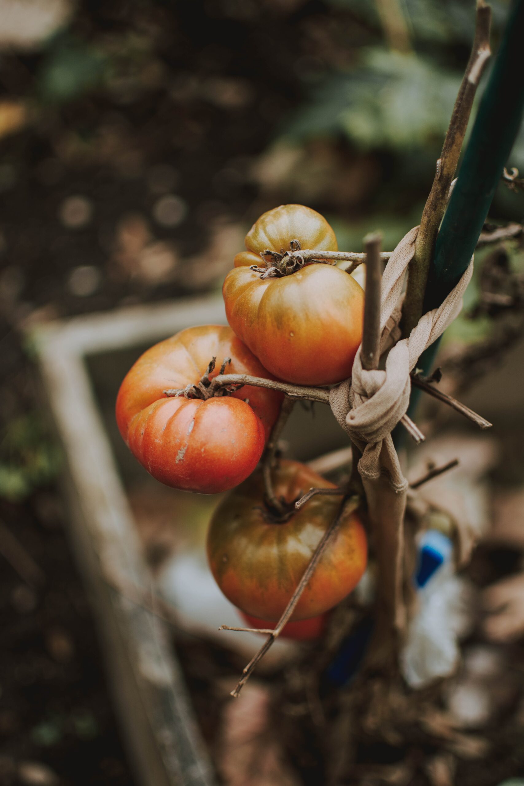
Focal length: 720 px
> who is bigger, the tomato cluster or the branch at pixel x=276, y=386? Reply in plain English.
The tomato cluster, I'd say.
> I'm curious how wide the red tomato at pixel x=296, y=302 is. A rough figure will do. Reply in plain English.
Best guess: 9 centimetres.
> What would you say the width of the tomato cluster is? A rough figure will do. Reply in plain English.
About 12 centimetres across.
